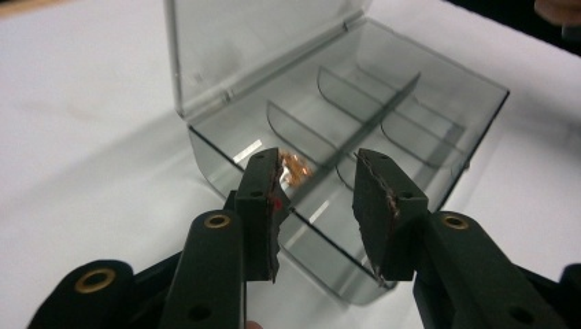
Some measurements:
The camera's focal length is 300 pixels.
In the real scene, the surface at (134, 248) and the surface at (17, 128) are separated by 0.12m, point to point.
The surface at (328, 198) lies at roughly 0.19m from the camera.
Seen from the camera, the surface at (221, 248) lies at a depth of 0.06m.
